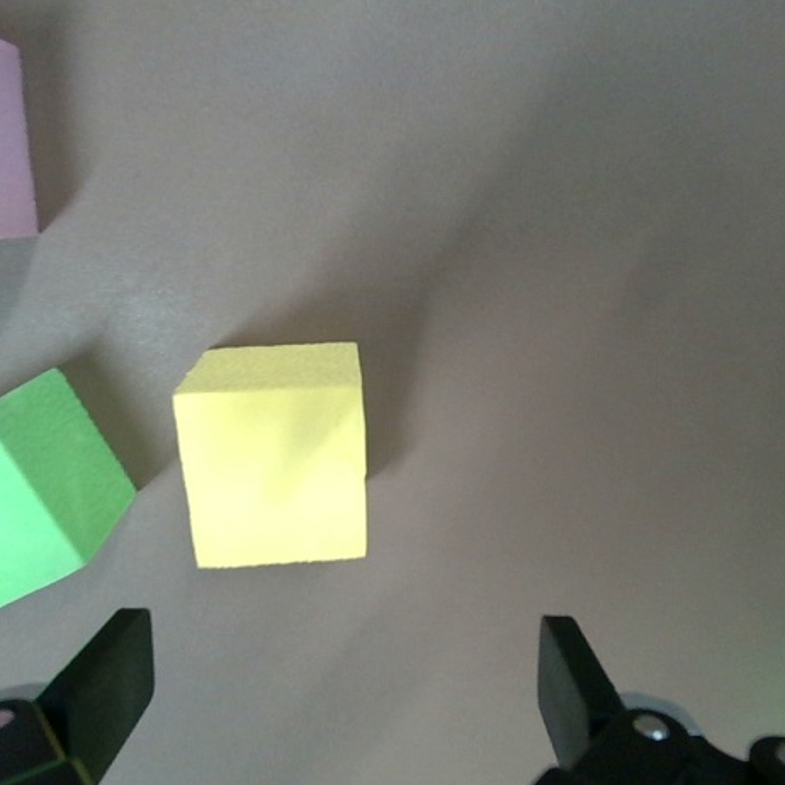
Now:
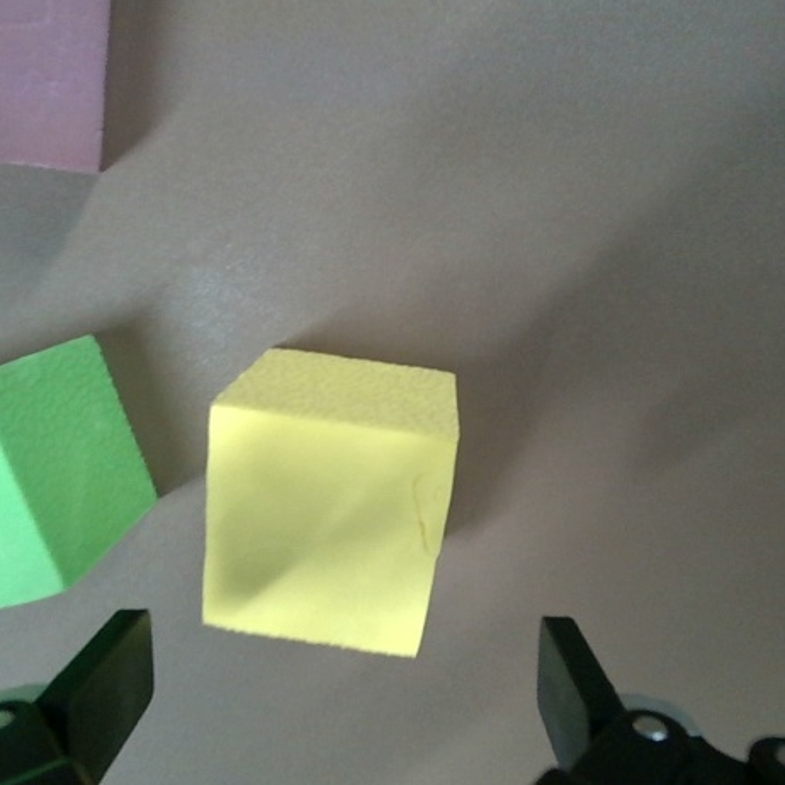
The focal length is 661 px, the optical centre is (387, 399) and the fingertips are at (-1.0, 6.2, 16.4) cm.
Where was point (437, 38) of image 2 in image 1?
[290, 86]
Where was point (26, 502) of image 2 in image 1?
[40, 501]
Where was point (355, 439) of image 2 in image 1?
[286, 400]
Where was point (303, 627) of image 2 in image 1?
[276, 554]
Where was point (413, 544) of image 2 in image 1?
[346, 472]
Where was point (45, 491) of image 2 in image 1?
[51, 493]
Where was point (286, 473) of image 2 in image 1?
[239, 438]
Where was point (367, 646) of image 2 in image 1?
[327, 557]
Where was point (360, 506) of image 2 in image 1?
[300, 452]
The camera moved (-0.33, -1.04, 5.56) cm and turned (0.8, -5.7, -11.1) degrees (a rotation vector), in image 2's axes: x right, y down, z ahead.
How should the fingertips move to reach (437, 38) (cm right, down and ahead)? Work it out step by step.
Match in image 1: (290, 86)
Lens distortion: small
Without the rotation = (290, 86) rotated by (-0.8, 5.7, 11.1) degrees = (417, 92)
Shift in y = 92 - 38 = 54 px
Pixels from centre = 92 - 399 = -307 px
Depth = (focal length × move down - pixels from centre × move ahead) / shift = (661 × (-1.04) - (-307) × 5.56) / 54 = (-687.44 - (-1706.92)) / 54 = 1019.48 / 54 = 18.9 cm
Right of the camera = (x - centre x) × depth / focal length = (437 - 387) × 18.9 / 661 = 1.4 cm
Down from the camera = (y - centre y) × depth / focal length = (38 - 399) × 18.9 / 661 = -10.3 cm
From the fingertips = (right, down, depth) - fingertips = (1.4, -10.3, 18.9) - (-1.0, 6.2, 16.4) = (2.4, -16.5, 2.5) cm
Between the fingers? no
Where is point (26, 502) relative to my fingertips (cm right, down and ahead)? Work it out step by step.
Match in image 1: (40, 501)
Lens distortion: small
Without the rotation = (40, 501) rotated by (-0.8, 5.7, 11.1) degrees = (106, 446)
Shift in x = 106 - 26 = 80 px
Pixels from centre = 106 - 387 = -281 px
Depth = (focal length × move right - pixels from centre × move ahead) / shift = (661 × (-0.33) - (-281) × 5.56) / 80 = (-218.13 - (-1562.36)) / 80 = 1344.23 / 80 = 16.8 cm
Right of the camera = (x - centre x) × depth / focal length = (26 - 387) × 16.8 / 661 = -9.2 cm
Down from the camera = (y - centre y) × depth / focal length = (502 - 399) × 16.8 / 661 = 2.6 cm
From the fingertips = (right, down, depth) - fingertips = (-9.2, 2.6, 16.8) - (-1.0, 6.2, 16.4) = (-8.2, -3.6, 0.4) cm
Between the fingers? no
